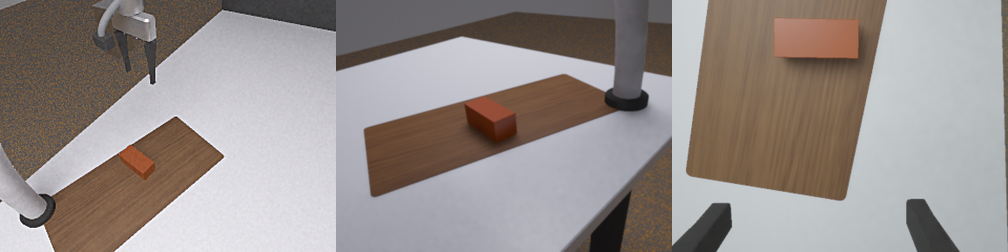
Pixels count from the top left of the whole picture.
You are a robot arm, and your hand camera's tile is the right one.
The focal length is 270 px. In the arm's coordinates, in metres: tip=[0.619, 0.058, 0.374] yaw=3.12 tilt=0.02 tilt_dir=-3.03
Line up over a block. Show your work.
Block: at (816, 37)
Spot straight below the gripper: (830, 99)
Error right in the picture ~ -0.017 m
Error up in the picture ~ 0.089 m
Picture right, in the arm's axes = (cos(yaw), sin(yaw)) = (cos(3.12), sin(3.12)) = (-1.000, 0.022)
Picture up, in the arm's axes = (-sin(yaw), cos(yaw)) = (-0.022, -1.000)
Move = error right * picture right + error up * picture up = -0.017 * (-1.000, 0.022) + 0.089 * (-0.022, -1.000) = (0.015, -0.089) m
Goal = tip + move = (0.619, 0.058) + (0.015, -0.089) = (0.634, -0.031) m
Length of the move = sqrt(0.015**2 + (-0.089)**2) = 0.090 m
Lined up already (within 0.02 m)? 0.090 >= 0.02, so no
